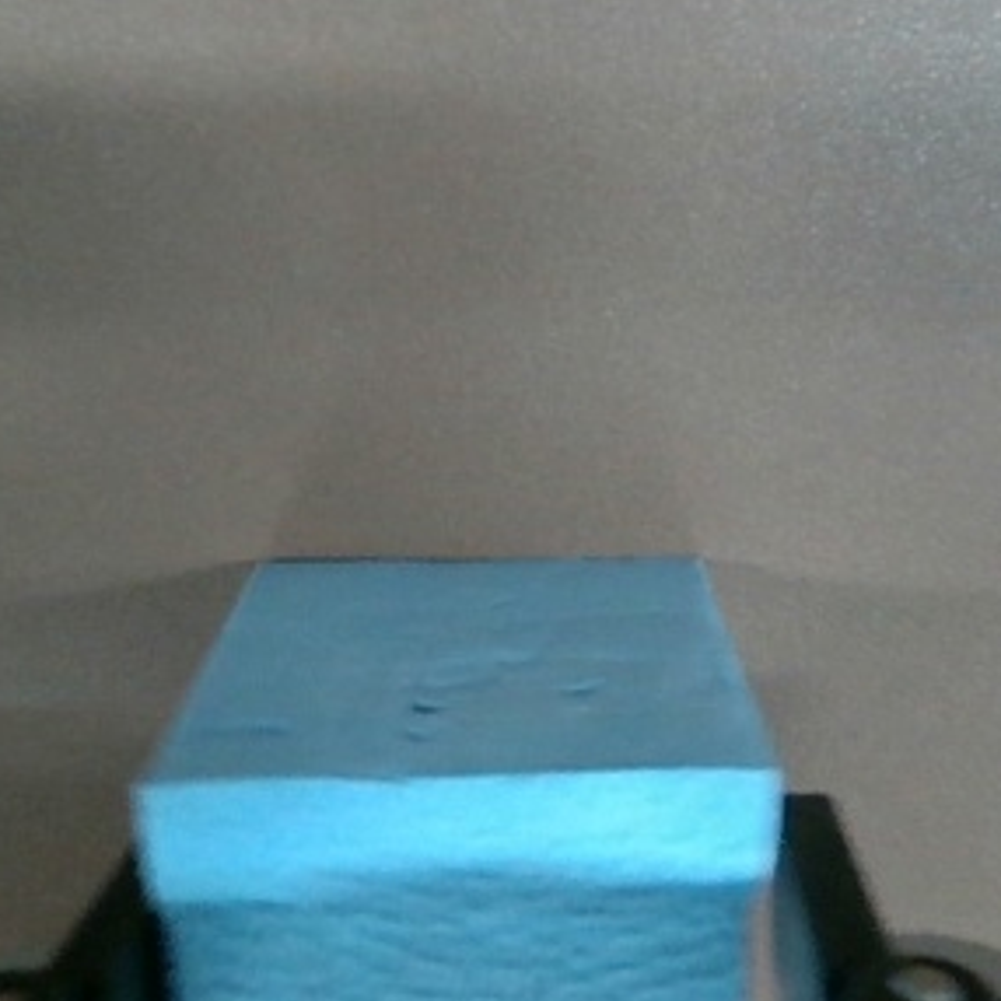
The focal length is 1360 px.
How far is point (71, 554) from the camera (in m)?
0.182
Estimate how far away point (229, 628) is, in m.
0.160
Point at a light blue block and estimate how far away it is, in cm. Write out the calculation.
Pixel: (456, 806)
Edges: (145, 876), (764, 876)
Size in the image = 764 − 145 = 619 px
Actual size ≈ 5.8 cm
Depth = focal length × actual size / size in the image = 1360 × 5.8 / 619 = 12.7 cm
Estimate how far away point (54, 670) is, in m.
0.185
